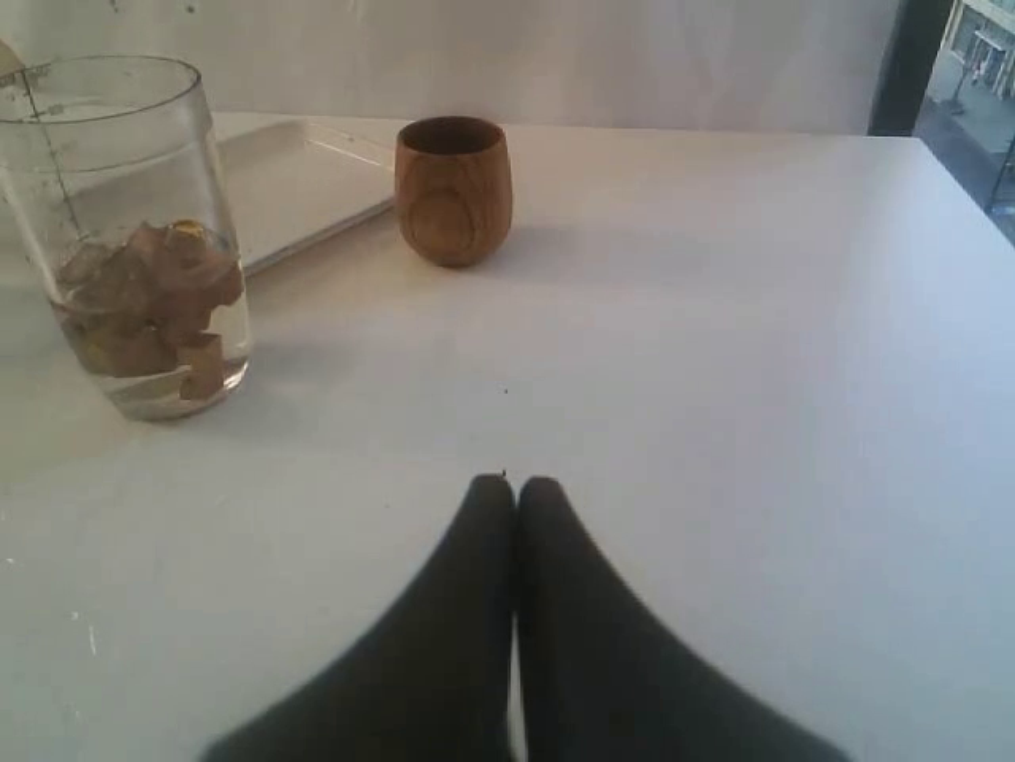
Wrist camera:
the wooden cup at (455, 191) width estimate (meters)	0.07
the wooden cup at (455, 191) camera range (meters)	0.46
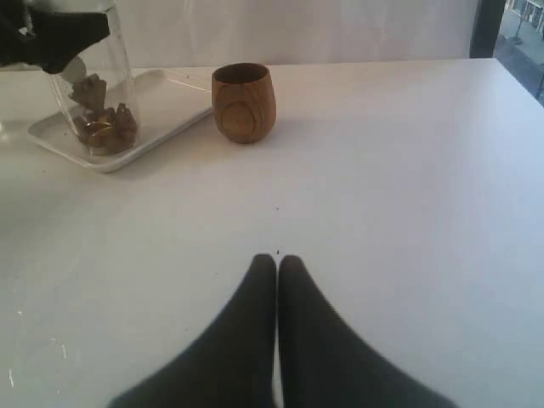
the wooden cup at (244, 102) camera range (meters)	0.44
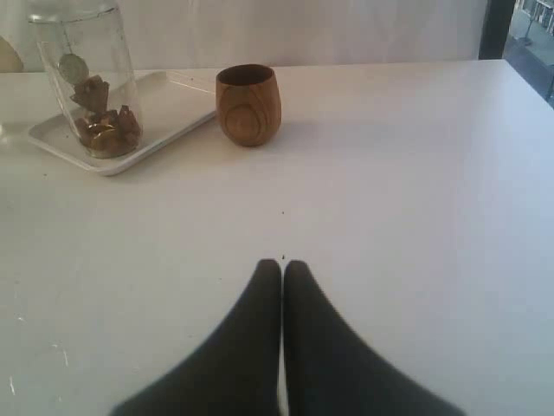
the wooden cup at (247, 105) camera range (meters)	0.44
